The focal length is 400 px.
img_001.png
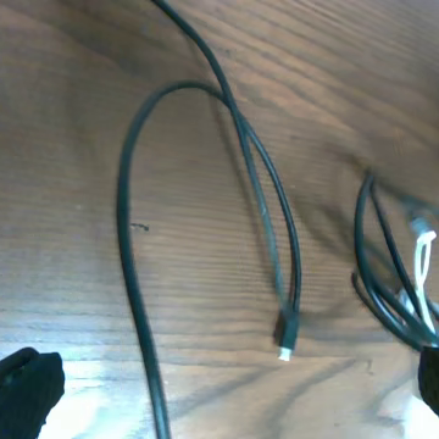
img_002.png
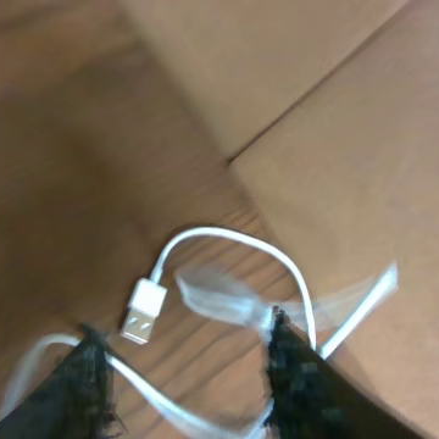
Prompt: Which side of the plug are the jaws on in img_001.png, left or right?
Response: left

